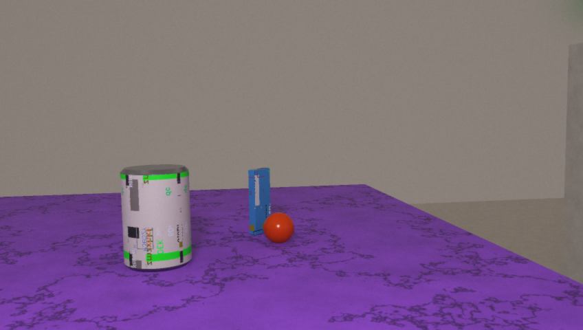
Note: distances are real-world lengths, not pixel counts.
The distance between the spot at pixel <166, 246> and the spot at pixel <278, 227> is 6.1 inches.
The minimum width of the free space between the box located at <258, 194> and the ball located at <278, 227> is 1.4 inches.
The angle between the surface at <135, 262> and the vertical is 0°.
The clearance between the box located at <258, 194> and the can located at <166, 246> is 5.2 inches.
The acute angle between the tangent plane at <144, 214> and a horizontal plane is 90°.
